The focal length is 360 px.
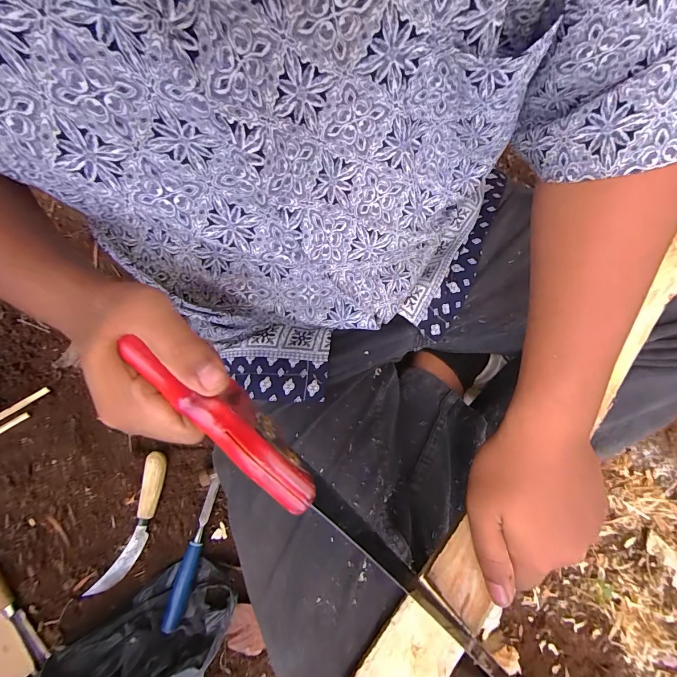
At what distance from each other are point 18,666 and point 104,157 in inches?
28.19

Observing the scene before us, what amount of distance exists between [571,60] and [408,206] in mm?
111

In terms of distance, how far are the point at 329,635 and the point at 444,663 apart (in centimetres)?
8.5

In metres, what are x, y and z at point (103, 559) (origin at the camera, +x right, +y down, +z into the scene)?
(-0.343, 0.322, 0.518)

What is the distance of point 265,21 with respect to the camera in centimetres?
15.0

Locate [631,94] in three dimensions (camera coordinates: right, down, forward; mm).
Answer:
(153, -127, 185)

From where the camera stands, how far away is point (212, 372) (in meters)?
0.193

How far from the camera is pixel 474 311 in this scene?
15.36 inches

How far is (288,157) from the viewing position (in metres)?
0.195

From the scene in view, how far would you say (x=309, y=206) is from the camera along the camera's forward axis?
0.221m

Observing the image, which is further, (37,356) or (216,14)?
(37,356)

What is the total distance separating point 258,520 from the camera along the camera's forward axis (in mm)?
309

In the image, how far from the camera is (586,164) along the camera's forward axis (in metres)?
0.214

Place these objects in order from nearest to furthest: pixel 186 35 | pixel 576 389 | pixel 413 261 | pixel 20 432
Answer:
1. pixel 186 35
2. pixel 576 389
3. pixel 413 261
4. pixel 20 432

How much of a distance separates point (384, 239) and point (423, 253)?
0.067 m

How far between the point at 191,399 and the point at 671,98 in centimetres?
29.8

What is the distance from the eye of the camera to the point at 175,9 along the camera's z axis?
0.423 feet

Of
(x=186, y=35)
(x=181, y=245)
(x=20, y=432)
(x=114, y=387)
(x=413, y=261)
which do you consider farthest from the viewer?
(x=20, y=432)

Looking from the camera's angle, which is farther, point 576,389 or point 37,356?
point 37,356

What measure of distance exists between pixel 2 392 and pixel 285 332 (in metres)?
0.506

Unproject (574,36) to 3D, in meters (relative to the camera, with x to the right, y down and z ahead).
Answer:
(0.117, -0.149, 0.175)

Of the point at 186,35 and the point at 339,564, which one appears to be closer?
the point at 186,35

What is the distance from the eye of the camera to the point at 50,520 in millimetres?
518
